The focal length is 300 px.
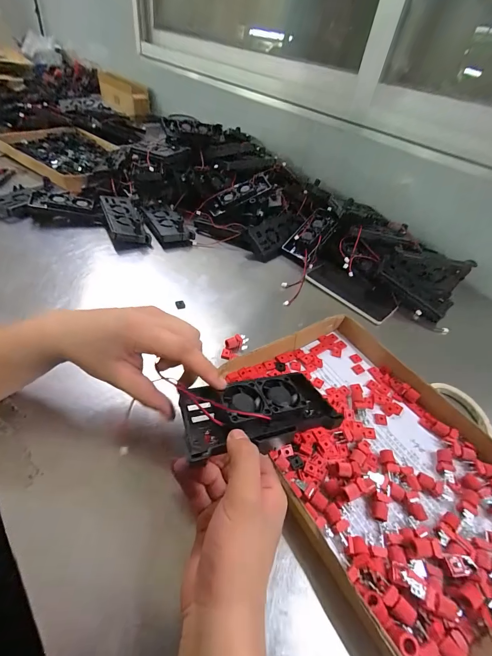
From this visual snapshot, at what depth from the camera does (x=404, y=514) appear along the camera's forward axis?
30.0 centimetres

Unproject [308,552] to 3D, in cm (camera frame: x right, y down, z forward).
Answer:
(5.6, 20.0, 26.8)

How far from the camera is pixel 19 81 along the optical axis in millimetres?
1234

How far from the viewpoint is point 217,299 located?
0.511m

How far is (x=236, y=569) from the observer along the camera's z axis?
0.616 feet

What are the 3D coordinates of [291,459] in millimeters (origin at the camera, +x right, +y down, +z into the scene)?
(48, 138, 313)

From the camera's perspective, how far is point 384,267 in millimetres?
572

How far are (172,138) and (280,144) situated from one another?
1.139ft

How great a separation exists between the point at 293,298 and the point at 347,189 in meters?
0.441

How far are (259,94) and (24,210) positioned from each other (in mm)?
657

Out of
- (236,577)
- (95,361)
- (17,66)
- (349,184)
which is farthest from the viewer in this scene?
(17,66)

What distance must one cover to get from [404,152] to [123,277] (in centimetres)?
63.5

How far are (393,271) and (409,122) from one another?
12.98 inches

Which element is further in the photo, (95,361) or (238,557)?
(95,361)

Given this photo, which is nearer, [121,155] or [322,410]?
[322,410]

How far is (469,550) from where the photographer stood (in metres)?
0.273

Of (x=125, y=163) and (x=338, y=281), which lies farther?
(x=125, y=163)

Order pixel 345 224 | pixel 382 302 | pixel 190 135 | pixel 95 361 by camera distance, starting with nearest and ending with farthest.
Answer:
pixel 95 361, pixel 382 302, pixel 345 224, pixel 190 135

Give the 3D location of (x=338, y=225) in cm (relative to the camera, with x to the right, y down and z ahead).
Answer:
(19.5, -21.4, 62.8)

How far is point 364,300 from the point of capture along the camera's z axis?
1.846ft

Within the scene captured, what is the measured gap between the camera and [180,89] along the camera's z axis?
104.3cm

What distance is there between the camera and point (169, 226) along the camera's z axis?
60.9cm

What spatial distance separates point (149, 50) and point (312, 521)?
148.3cm
